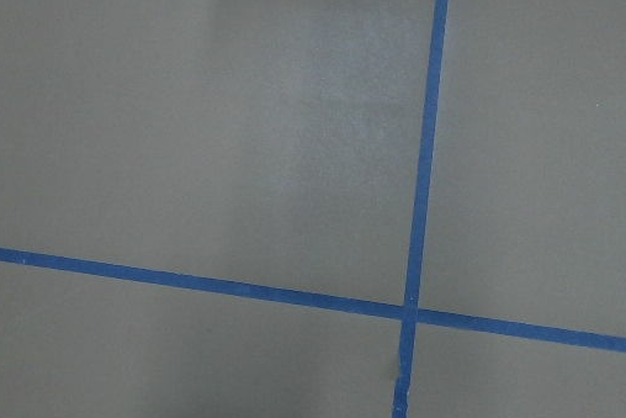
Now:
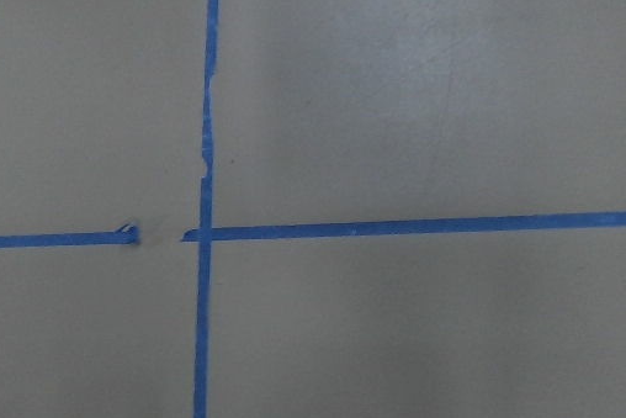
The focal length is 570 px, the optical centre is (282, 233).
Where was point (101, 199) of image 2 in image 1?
out of view
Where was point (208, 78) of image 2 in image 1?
out of view
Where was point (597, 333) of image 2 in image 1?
[208, 393]
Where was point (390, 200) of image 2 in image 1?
[66, 237]
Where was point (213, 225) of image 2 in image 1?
out of view
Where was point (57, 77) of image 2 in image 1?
out of view
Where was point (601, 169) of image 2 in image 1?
[253, 244]
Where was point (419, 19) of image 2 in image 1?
[140, 77]
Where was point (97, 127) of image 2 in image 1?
out of view
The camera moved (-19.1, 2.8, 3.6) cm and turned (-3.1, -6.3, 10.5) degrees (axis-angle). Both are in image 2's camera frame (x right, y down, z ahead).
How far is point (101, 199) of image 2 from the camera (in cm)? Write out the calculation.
Same point in image 1: out of view, so can't triangulate
Depth by eye: about 45.7 cm
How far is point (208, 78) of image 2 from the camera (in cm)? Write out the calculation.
Same point in image 1: out of view, so can't triangulate
Depth by eye: about 45.7 cm
